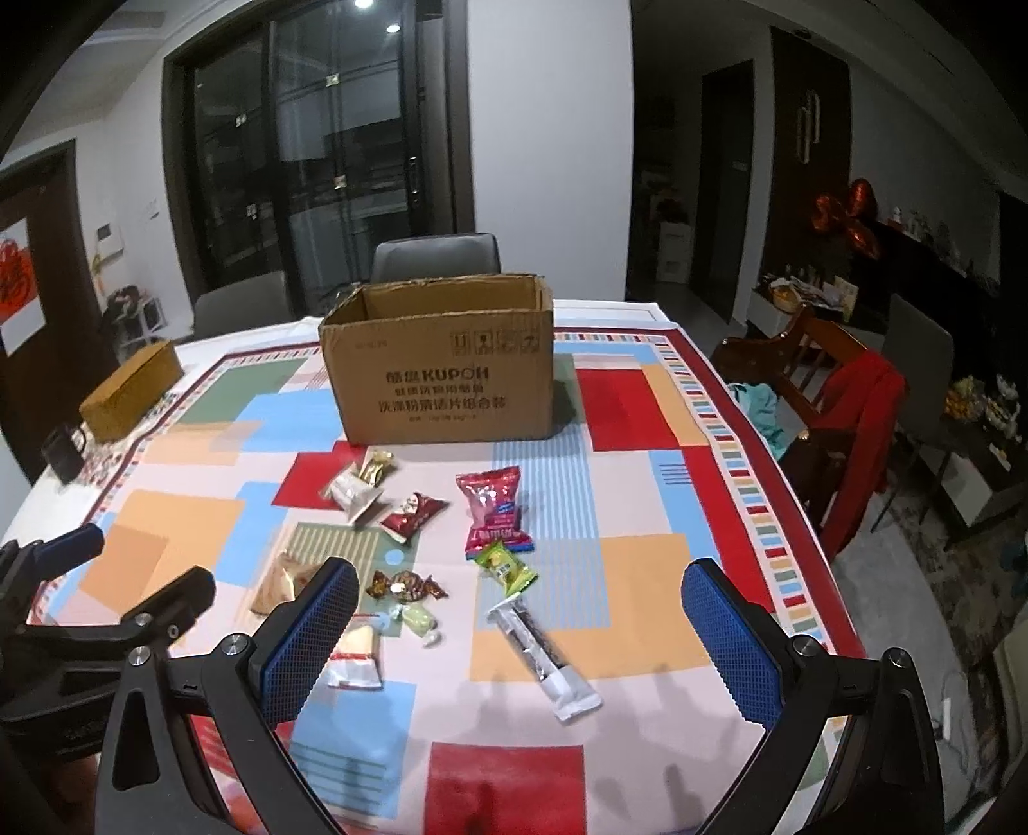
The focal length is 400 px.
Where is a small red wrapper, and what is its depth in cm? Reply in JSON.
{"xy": [419, 509], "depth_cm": 34.6}
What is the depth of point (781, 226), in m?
1.828
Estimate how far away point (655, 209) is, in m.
3.099
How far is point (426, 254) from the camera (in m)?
1.007
